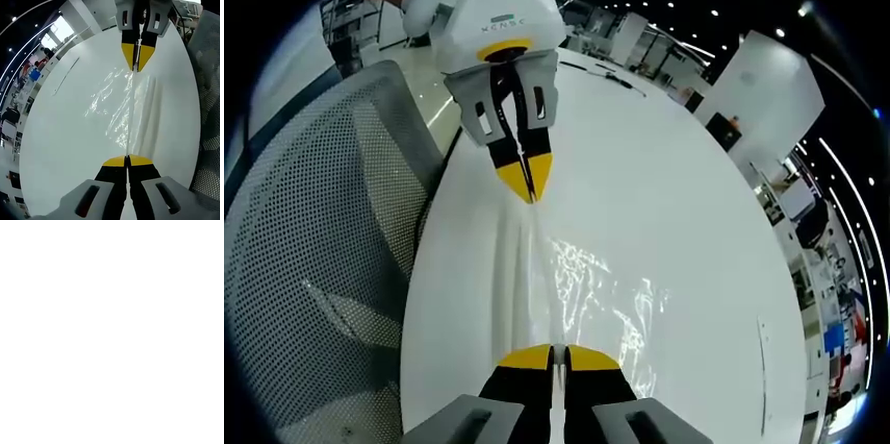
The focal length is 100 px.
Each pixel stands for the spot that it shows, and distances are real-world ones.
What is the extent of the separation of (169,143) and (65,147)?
27.3 centimetres

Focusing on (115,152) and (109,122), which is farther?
(109,122)

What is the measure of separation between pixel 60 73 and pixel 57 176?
64.5 cm

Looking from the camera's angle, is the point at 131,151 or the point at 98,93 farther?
the point at 98,93

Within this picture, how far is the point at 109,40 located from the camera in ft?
1.58

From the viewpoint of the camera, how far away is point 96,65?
374 mm

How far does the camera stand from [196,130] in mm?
116

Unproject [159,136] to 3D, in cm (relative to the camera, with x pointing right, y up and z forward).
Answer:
(8.6, -4.8, 14.9)

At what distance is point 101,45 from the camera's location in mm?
492

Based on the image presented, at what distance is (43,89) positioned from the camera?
744 mm

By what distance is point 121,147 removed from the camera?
177 millimetres

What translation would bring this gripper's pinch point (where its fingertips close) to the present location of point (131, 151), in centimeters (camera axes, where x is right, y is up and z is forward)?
(2.1, -2.4, 4.2)

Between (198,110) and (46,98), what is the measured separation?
2.391ft

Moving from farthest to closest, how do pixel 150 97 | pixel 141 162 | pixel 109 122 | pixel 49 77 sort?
pixel 49 77, pixel 109 122, pixel 150 97, pixel 141 162

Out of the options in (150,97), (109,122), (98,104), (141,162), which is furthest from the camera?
(98,104)

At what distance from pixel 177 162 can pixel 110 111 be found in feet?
0.59

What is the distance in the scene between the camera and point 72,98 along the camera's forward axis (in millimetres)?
344

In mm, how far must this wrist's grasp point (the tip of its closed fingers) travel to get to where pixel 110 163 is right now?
40

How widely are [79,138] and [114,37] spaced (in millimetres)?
574

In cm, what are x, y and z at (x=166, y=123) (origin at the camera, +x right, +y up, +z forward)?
(10.1, -2.4, 15.3)

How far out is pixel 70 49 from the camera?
3.392 feet

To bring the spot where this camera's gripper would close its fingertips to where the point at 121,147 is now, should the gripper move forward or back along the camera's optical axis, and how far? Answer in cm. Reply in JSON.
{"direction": "forward", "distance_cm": 5.3}

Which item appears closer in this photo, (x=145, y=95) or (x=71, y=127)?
(x=145, y=95)

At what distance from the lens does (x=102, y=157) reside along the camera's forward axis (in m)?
0.19

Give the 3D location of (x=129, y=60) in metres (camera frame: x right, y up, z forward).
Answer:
(0.030, 0.082, 0.144)

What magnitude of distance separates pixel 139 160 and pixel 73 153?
0.675ft

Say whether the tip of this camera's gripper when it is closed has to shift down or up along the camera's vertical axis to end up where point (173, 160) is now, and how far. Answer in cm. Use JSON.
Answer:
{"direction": "down", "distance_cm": 3.3}
